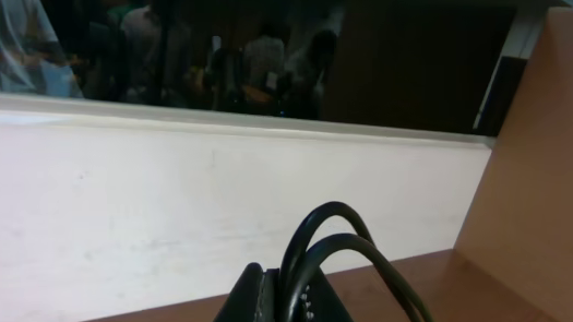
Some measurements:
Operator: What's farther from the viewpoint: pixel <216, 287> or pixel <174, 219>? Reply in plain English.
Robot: I'd go with pixel <216, 287>.
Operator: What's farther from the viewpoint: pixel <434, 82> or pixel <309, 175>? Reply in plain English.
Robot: I'd go with pixel <434, 82>.
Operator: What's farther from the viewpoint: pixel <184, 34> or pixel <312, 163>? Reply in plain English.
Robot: I'd go with pixel <312, 163>.
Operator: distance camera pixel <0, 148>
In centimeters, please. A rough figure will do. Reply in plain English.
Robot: Depth: 45 cm.
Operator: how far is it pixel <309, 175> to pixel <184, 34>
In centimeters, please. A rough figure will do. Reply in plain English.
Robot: approx 36 cm
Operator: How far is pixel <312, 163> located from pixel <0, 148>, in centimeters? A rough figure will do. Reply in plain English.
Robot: Straight line: 51 cm.
